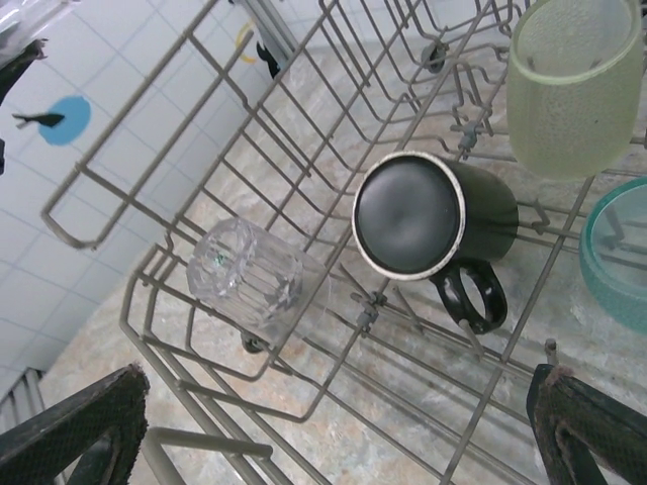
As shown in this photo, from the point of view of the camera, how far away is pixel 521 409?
10.20 inches

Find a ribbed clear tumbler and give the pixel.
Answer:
(247, 274)

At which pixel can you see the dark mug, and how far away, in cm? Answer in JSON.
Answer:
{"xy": [434, 218], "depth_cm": 23.2}

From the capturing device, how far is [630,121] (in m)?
0.24

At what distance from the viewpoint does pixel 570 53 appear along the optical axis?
0.670ft

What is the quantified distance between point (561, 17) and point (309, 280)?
0.23 metres

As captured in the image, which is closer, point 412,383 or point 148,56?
point 412,383

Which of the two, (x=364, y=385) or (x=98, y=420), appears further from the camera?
(x=364, y=385)

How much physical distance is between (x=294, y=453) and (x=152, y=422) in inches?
8.25

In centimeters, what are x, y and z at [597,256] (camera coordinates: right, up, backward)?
(11.9, -0.6, -17.3)

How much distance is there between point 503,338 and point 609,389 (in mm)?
68

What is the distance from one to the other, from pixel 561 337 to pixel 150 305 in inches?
11.96

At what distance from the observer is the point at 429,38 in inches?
19.05

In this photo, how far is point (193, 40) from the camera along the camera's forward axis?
27.4 centimetres

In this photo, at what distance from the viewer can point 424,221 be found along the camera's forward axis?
0.24m

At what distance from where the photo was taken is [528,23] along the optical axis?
21.6 cm

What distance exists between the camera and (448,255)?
22.5cm

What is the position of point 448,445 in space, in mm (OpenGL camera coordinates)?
(85, -141, -274)

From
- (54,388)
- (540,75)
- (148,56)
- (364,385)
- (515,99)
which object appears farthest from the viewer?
(148,56)
